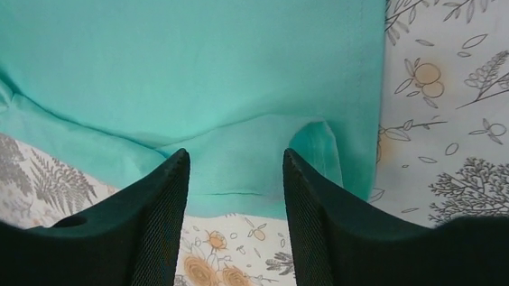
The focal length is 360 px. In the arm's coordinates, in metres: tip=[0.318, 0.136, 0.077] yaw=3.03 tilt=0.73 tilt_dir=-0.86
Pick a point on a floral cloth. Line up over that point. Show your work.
Floral cloth: at (453, 129)
Going straight down, the gripper lands at: (300, 107)
Error right in the image ≈ 0.075 m
Error up in the image ≈ 0.005 m, after correcting for the viewing angle (in raw pixels, the point is below the landing spot)
Image right, in the arm's axes = (cos(yaw), sin(yaw)) = (cos(3.03), sin(3.03)) = (-0.994, 0.111)
Image up, in the arm's axes = (-sin(yaw), cos(yaw)) = (-0.111, -0.994)
Move = error right × image right + error up × image up = 0.075 × (-0.994, 0.111) + 0.005 × (-0.111, -0.994) = (-0.075, 0.003) m
Target = tip + move = (0.318, 0.136) + (-0.075, 0.003) = (0.243, 0.139) m
Distance to move = √((-0.075)² + 0.003²) = 0.075 m
Lined up already (within 0.02 m)? 0.075 ≥ 0.02, so no
